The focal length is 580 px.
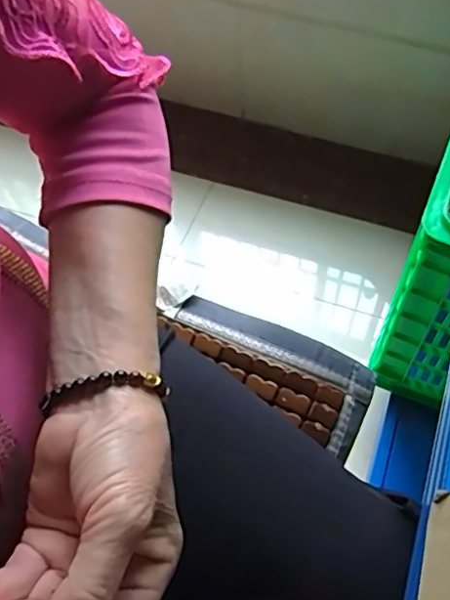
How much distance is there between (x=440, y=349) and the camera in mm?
764

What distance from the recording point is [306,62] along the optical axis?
1.22 m

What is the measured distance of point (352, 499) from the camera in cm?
42.4

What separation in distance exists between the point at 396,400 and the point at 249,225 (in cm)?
56.3

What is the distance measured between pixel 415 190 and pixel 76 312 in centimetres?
112.5

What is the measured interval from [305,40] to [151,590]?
45.04 inches

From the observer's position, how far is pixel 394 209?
1250 millimetres

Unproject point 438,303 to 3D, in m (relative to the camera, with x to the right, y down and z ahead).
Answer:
(0.256, 0.003, 0.669)

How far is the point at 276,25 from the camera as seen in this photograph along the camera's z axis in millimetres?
1177

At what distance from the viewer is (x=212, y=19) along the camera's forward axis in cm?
123.4

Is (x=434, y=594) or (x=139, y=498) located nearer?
(x=139, y=498)

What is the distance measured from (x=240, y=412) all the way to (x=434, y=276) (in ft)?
0.99

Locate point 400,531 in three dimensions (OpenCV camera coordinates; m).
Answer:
(0.126, 0.162, 0.406)

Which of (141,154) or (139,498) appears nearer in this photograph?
(139,498)

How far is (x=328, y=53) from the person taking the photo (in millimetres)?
1177

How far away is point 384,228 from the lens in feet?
3.93

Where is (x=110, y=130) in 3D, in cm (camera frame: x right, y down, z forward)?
(-6.0, -9.2, 32.2)

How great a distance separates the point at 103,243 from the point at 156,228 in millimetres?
35

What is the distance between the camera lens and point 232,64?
1.30 metres

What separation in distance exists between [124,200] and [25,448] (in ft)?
0.44
